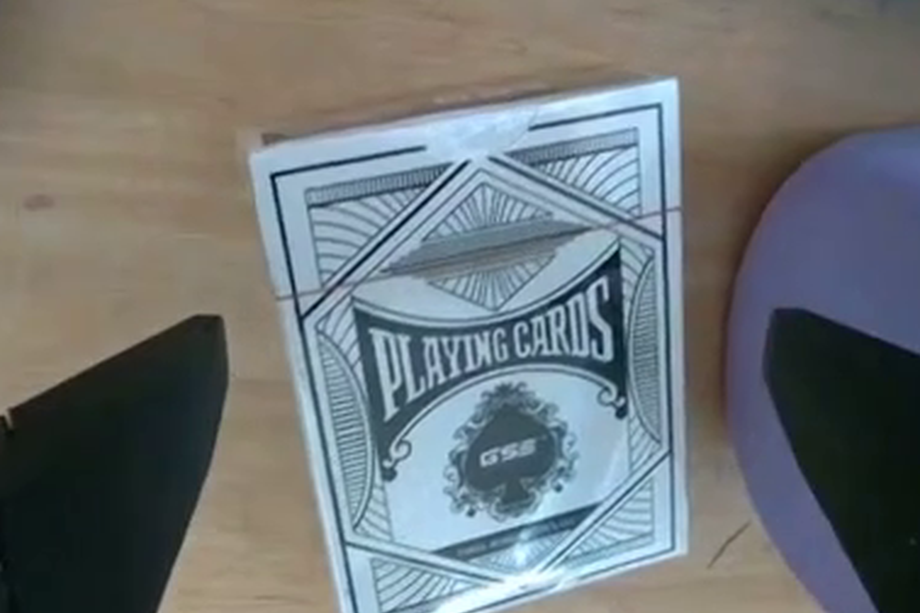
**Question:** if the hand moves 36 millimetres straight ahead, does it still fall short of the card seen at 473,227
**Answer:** No

